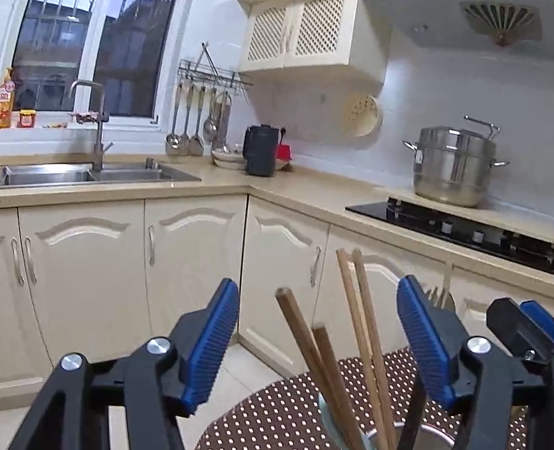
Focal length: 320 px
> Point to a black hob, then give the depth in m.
[468, 229], 0.78m
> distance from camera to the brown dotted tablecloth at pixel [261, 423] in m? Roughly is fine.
From the viewpoint of this photo, the brown dotted tablecloth at pixel [261, 423] is 0.30m away.
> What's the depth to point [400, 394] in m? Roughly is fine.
Along the camera's viewing axis, point [400, 394] is 0.35m out.
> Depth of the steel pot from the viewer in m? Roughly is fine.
Along the camera's viewing axis, the steel pot is 0.85m out.
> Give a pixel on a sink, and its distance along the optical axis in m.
[83, 174], 1.03m
